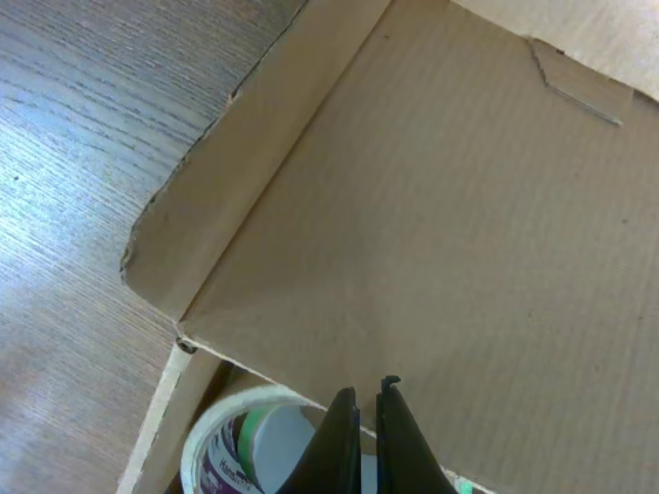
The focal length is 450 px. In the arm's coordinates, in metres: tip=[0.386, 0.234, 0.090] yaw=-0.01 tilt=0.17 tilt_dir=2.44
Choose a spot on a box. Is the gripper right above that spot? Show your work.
Box: pixel (444, 218)
Where the gripper would land: (375, 383)
Offset right in the image ≈ 0.015 m
Offset up in the image ≈ 0.034 m
Image right, in the arm's axes = (cos(yaw), sin(yaw)) = (cos(-0.01), sin(-0.01)) = (1.000, -0.010)
Image up, in the arm's axes = (-sin(yaw), cos(yaw)) = (0.010, 1.000)
Move = offset right × image right + offset up × image up = 0.015 × (1.000, -0.010) + 0.034 × (0.010, 1.000) = (0.015, 0.034) m
Target = tip + move = (0.386, 0.234) + (0.015, 0.034) = (0.401, 0.268) m
Length of the move = √(0.015² + 0.034²) = 0.037 m
Lined up (within 0.02 m)? 0.037 ≥ 0.02, so no
